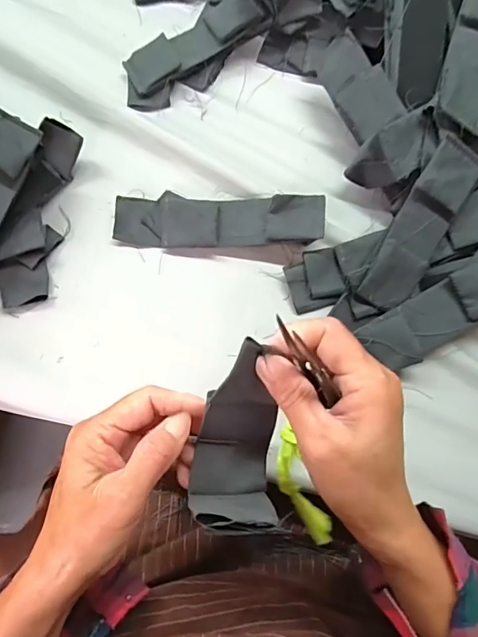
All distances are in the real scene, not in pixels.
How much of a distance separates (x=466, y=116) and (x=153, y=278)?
31.2 centimetres

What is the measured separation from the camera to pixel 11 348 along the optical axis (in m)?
0.40

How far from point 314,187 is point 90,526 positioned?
36.3 cm

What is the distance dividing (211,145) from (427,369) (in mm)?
304

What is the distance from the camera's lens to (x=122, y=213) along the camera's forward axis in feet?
1.42

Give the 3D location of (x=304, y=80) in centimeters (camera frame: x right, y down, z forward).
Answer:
(6.9, -24.6, 49.4)

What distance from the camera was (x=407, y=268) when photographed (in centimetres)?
38.9

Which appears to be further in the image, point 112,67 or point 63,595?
point 112,67

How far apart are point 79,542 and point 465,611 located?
0.21 metres

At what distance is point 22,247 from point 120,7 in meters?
0.31

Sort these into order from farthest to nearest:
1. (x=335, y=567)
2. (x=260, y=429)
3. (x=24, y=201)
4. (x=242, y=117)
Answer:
(x=242, y=117) → (x=24, y=201) → (x=335, y=567) → (x=260, y=429)

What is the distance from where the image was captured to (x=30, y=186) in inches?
17.15

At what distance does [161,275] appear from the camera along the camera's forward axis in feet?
1.40

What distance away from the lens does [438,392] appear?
38.9cm

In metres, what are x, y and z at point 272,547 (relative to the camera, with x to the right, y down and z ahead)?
(0.032, 0.220, 0.402)

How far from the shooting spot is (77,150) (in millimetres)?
446

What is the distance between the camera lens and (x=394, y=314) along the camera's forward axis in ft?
1.26

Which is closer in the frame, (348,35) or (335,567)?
(335,567)

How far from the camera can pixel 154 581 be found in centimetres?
34.1

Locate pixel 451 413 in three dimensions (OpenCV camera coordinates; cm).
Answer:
(18.7, 8.5, 38.4)

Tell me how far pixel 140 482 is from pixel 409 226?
309 millimetres

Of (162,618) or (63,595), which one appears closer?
(63,595)

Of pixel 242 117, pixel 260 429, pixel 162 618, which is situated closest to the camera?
pixel 260 429
